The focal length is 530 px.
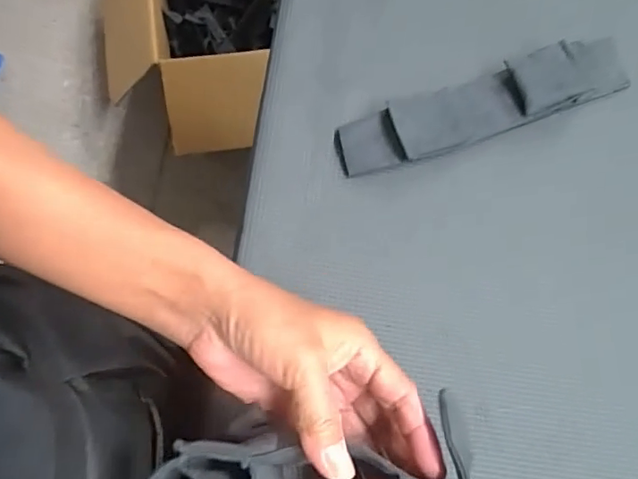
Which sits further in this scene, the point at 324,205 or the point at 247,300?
the point at 324,205

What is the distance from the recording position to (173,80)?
1.006 m

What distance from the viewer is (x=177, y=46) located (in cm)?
120.5

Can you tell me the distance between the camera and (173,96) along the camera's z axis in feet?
3.327

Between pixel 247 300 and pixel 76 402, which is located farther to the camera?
pixel 76 402

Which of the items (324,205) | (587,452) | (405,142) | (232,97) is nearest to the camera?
(405,142)

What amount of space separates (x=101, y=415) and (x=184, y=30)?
3.458 feet

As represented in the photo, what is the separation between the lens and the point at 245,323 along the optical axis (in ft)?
0.790

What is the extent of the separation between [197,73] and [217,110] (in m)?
0.075

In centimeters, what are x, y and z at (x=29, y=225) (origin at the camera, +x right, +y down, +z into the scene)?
(-13.3, -0.6, 24.5)

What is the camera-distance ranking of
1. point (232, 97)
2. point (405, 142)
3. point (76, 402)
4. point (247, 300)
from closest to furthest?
point (247, 300) → point (76, 402) → point (405, 142) → point (232, 97)

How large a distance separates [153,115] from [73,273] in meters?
0.840

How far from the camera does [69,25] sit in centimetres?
160.4

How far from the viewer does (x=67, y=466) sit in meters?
0.291

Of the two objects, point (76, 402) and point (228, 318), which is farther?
point (76, 402)

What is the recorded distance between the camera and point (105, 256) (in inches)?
9.84

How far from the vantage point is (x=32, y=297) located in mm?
351

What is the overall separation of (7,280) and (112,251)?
0.514 ft

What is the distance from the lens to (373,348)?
261 mm

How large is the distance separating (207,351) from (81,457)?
0.378ft

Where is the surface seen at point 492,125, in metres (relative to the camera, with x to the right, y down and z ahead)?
(0.125, -0.082, 0.375)

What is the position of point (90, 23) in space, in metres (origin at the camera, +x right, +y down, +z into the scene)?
(-0.652, -0.617, 1.522)
